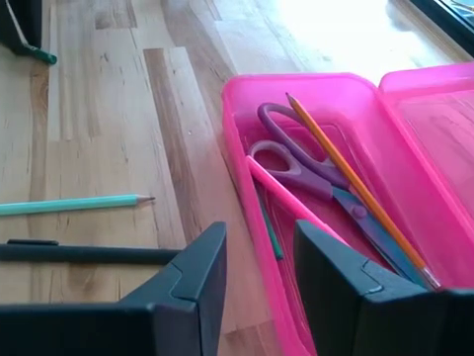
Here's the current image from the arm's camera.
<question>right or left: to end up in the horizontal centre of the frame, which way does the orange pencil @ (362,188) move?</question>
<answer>left</answer>
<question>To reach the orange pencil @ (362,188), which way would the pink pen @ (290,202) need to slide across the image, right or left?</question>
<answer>right</answer>
